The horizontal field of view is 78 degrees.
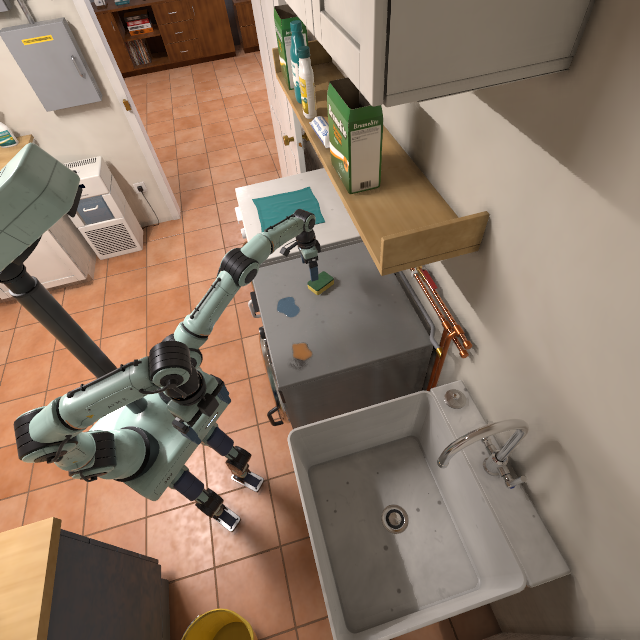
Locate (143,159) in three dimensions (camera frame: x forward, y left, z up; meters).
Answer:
(2.931, 1.317, 1.197)

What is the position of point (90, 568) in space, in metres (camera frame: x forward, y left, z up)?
(1.235, 0.721, -0.781)

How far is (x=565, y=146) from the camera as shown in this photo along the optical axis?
2.133 ft

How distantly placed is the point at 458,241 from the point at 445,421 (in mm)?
570

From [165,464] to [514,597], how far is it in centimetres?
125.2

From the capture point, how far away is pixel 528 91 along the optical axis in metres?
0.696

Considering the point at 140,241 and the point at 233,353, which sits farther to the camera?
the point at 140,241

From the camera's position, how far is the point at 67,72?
7.705 feet

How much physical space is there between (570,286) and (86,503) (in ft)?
7.527

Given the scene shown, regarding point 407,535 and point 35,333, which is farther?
point 35,333

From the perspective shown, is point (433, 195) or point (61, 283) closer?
point (433, 195)

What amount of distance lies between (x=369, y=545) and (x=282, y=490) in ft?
2.453

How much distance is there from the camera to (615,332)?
651 mm

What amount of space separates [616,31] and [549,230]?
30.5cm

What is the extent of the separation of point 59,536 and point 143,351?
153.6 centimetres

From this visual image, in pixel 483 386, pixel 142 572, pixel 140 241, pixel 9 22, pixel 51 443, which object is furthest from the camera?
pixel 140 241

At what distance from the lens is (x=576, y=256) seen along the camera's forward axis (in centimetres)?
68.9

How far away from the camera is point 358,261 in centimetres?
167.8

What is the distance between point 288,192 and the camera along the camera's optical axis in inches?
79.42

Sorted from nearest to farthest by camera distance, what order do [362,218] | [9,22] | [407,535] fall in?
[362,218], [407,535], [9,22]

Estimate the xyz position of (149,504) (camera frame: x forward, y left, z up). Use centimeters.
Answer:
(195.7, 84.9, -91.9)

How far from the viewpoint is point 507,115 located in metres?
0.764

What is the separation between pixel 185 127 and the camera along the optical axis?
4.395 m
